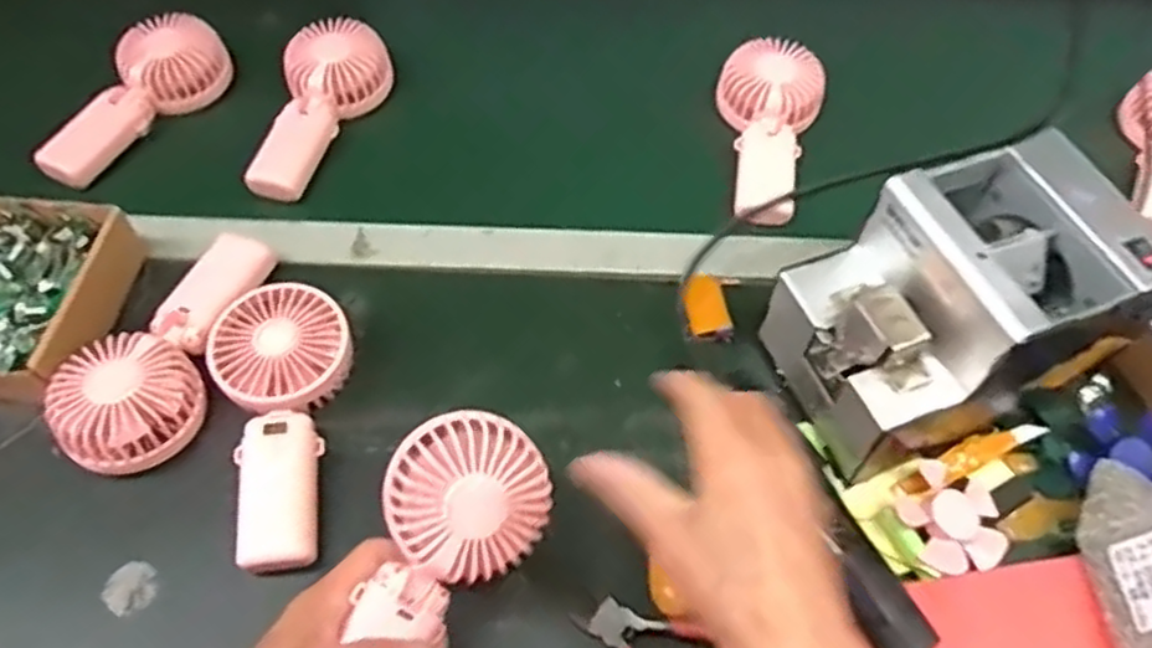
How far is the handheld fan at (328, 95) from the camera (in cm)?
71.2
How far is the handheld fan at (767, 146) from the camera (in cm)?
70.5
